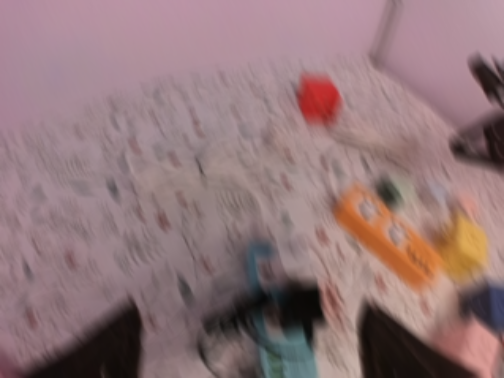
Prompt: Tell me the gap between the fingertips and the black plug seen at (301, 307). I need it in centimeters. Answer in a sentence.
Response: Measured from the fingertips, the black plug seen at (301, 307) is 11.2 centimetres away.

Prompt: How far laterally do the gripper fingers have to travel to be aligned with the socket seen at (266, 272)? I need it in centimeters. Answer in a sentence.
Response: Lining my fingers up with the socket seen at (266, 272) takes a sideways move of 1.6 centimetres to the right.

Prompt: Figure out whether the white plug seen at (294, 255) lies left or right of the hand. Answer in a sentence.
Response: To reach the white plug seen at (294, 255), the hand has to go right.

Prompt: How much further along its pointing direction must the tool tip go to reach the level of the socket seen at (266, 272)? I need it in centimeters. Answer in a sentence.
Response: For the fingertips to be even with the socket seen at (266, 272), the arm must advance 13.5 centimetres.

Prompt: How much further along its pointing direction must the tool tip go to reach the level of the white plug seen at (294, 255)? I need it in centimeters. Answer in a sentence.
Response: Counting only the direction the gripper points, the white plug seen at (294, 255) is ahead of the jaw tips by 11.4 centimetres.

